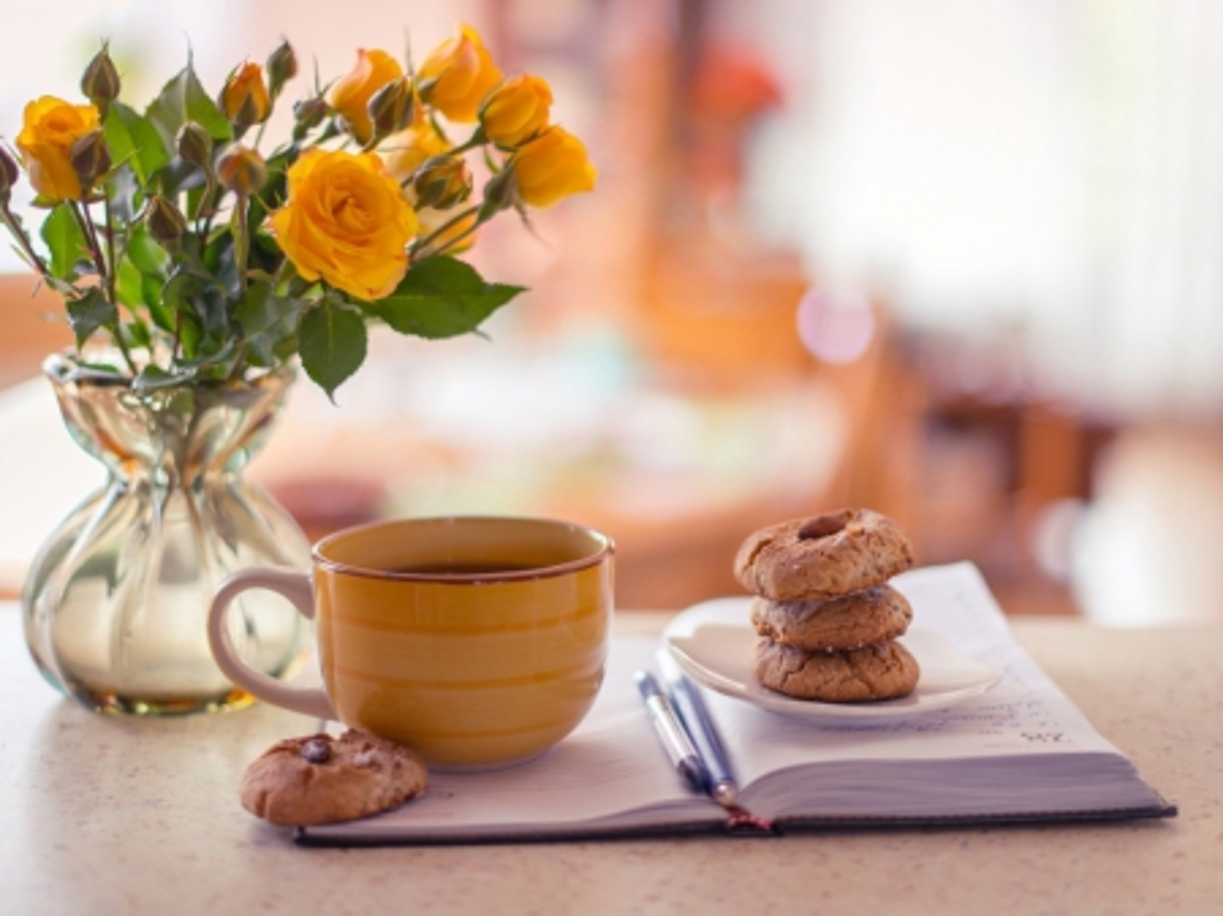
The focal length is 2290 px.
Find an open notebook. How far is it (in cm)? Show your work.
Pixel: (803, 759)
Opposite edges: (297, 833), (1088, 727)
Span in pixels = √((1088 - 297)² + (833 - 727)²) = 798 px
Real span ≈ 26.1 cm
Distance = focal length · real span / span in pixels = 2290 · 26.1 / 798 = 74.9 cm
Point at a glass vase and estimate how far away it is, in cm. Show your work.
Pixel: (161, 547)
Opposite edges: (142, 713), (183, 387)
Span in pixels = √((183 - 142)² + (713 - 387)²) = 329 px
Real span ≈ 12.1 cm
Distance = focal length · real span / span in pixels = 2290 · 12.1 / 329 = 84.2 cm
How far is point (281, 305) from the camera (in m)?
0.780
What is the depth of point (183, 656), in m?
0.838
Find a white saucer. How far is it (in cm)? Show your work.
Pixel: (732, 670)
Opposite edges: (664, 642), (985, 691)
Span in pixels = √((985 - 664)² + (691 - 642)²) = 325 px
Real span ≈ 11.8 cm
Distance = focal length · real span / span in pixels = 2290 · 11.8 / 325 = 83.1 cm
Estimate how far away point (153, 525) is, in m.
0.845
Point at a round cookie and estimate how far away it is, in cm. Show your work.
Pixel: (330, 778)
Opposite edges: (243, 789), (425, 770)
Span in pixels = √((425 - 243)² + (789 - 770)²) = 183 px
Real span ≈ 5.8 cm
Distance = focal length · real span / span in pixels = 2290 · 5.8 / 183 = 72.6 cm
